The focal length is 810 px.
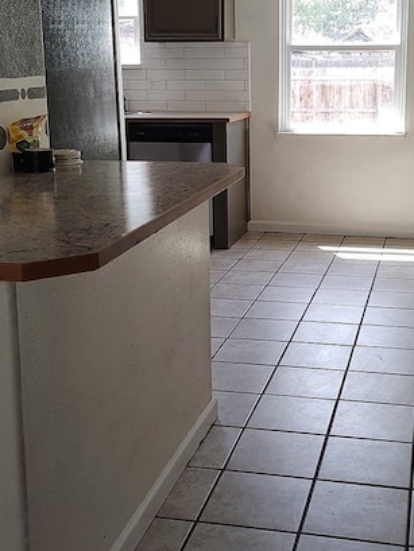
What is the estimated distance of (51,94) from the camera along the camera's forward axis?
3472mm

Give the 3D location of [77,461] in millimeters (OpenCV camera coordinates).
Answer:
(-302, 434, 1961)

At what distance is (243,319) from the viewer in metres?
4.23

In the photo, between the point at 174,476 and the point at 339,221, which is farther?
the point at 339,221

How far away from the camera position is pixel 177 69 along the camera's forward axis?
6065mm

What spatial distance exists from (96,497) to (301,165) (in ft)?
14.0

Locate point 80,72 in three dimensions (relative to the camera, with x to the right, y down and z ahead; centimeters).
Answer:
(-59, -95, 376)

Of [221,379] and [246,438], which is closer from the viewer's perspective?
[246,438]

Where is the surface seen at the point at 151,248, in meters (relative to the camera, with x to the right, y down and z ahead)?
(-0.16, -0.08, 2.38)

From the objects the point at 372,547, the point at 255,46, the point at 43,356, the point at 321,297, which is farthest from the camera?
the point at 255,46

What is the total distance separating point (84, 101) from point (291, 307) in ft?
5.10

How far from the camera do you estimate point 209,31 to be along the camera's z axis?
558cm

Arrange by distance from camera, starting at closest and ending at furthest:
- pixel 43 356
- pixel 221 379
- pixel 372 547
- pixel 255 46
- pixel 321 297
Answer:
1. pixel 43 356
2. pixel 372 547
3. pixel 221 379
4. pixel 321 297
5. pixel 255 46

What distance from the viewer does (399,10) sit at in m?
5.55

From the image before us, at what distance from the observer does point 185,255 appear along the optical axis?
8.80 feet

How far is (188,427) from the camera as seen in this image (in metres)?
2.83

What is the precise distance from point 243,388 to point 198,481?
2.50ft

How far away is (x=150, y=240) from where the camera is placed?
2.37 m

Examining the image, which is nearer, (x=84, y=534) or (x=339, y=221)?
(x=84, y=534)

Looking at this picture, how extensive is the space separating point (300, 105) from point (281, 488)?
3.89 meters

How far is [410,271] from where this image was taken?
16.7 ft

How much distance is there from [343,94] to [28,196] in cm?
397

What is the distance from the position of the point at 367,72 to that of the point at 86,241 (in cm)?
450
